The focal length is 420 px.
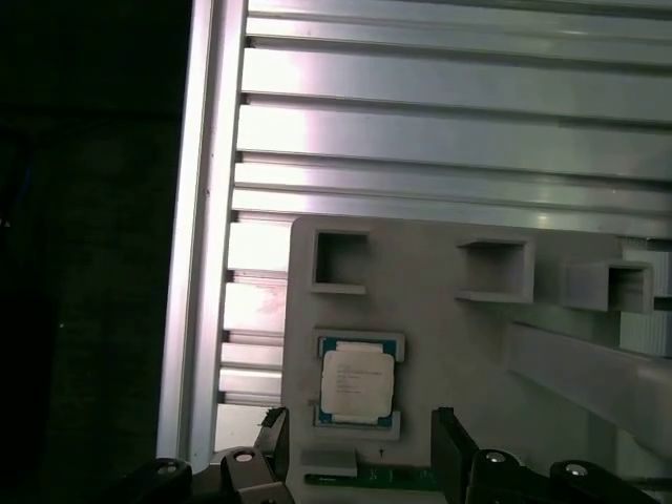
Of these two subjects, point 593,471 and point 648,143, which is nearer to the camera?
point 593,471

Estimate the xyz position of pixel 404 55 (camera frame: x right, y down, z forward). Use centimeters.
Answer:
(4.8, -13.8, 28.2)

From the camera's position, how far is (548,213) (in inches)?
10.93

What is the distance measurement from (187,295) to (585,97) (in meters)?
0.30

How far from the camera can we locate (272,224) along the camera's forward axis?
27.8 cm

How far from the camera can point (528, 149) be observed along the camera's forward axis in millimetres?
279

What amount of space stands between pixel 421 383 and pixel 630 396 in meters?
0.13

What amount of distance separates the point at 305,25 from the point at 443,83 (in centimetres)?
10.2

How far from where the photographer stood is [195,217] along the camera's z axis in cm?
27.6

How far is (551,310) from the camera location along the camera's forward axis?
26.9 centimetres

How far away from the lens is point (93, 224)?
3.643 feet

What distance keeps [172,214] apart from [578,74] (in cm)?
101.9

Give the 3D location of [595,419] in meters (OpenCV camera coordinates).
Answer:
(0.170, 0.105, 0.267)

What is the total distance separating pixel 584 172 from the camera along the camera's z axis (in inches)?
10.97

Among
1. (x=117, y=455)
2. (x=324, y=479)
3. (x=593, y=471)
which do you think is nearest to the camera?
(x=593, y=471)

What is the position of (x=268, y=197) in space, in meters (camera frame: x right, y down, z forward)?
(-0.044, -0.040, 0.279)

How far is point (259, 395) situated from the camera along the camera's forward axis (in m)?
0.27

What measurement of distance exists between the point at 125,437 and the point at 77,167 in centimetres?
73.2

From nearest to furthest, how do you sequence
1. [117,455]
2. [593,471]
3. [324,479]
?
1. [593,471]
2. [324,479]
3. [117,455]

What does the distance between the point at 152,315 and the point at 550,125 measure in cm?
106.0

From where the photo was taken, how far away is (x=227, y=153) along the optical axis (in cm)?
27.8

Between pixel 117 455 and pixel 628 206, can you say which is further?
pixel 117 455
